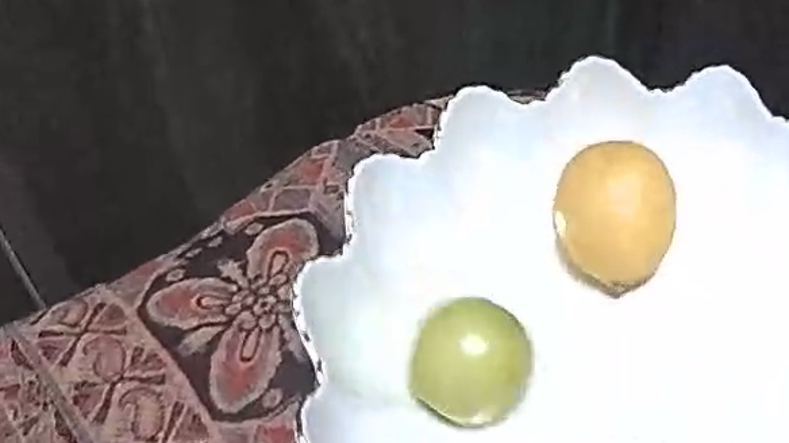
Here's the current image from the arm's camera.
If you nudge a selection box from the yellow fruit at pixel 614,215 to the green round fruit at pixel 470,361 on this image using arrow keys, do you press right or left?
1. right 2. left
2
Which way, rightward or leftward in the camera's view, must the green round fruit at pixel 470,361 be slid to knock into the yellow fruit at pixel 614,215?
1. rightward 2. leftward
1
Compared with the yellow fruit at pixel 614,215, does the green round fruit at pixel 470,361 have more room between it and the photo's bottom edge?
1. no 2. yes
1
